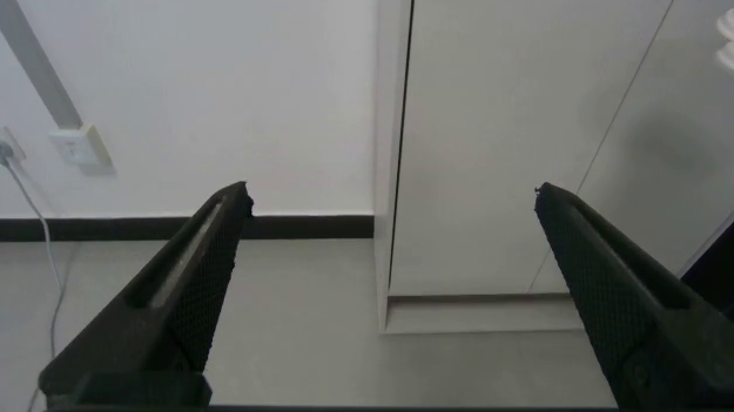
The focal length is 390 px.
Would the point at (401, 359) be farther from the viewpoint than the point at (19, 241)? True or false?
false

Roughly how far is the point at (509, 301) from the point at (172, 200) in the actual scene? Roughly is fine.
59 centimeters

Is it the point at (467, 25) or the point at (509, 301) that's farther from the camera?
the point at (509, 301)

Camera-to-point at (172, 200) range? Roughly is fine.
65 centimeters

How much distance separates the camera from the point at (450, 336)? Roughly is fine.
60 centimeters

